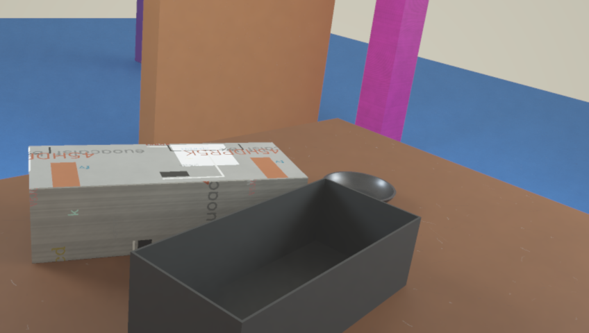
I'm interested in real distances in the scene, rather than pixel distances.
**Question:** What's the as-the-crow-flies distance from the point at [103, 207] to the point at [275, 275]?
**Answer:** 17 cm.

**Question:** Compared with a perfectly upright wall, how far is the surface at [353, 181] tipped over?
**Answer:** 48 deg.

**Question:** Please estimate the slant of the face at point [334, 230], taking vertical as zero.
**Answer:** 0 deg.

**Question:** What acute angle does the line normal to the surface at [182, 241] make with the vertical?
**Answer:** 90 deg.

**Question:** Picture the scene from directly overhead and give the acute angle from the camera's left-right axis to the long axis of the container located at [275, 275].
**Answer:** 51 deg.

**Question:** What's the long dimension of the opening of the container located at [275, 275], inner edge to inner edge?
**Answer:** 23 cm.

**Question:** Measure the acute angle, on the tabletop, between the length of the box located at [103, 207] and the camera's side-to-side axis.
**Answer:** 23 deg.

